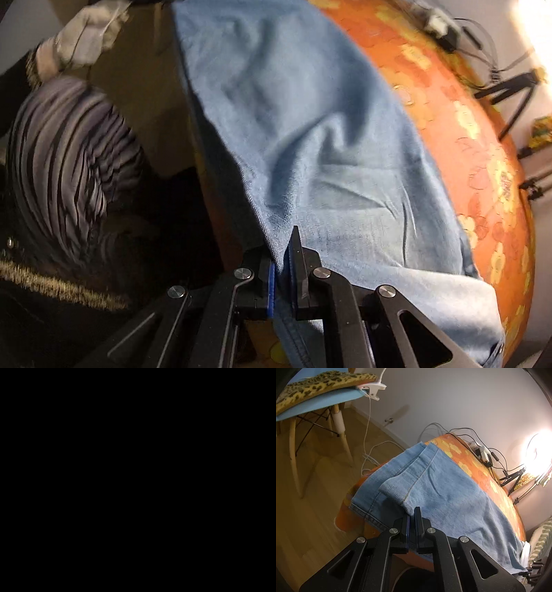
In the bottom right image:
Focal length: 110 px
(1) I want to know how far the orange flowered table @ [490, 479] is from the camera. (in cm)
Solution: 39.3 cm
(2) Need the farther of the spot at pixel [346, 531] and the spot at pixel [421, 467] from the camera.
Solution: the spot at pixel [346, 531]
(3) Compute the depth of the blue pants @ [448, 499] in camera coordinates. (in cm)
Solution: 16.2 cm
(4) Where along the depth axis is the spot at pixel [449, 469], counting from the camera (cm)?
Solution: 22.0 cm
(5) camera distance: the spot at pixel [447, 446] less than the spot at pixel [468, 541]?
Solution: no
